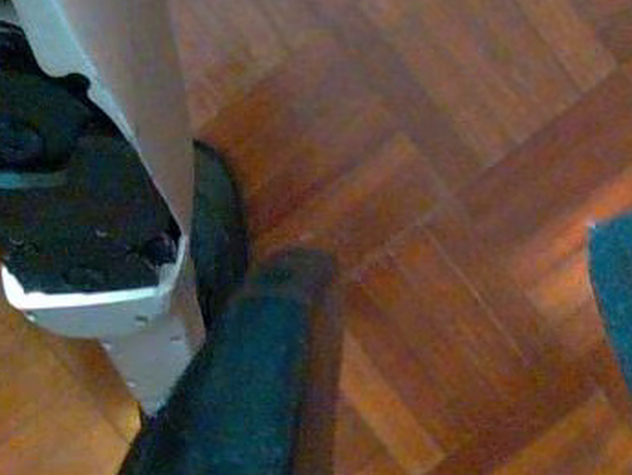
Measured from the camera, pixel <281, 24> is 54.3 cm away.
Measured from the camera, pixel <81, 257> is 28.3 cm away.
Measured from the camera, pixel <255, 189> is 55.4 cm away.
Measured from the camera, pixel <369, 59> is 54.9 cm away.
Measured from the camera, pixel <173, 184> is 25.2 cm away.
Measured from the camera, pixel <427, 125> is 55.6 cm away.
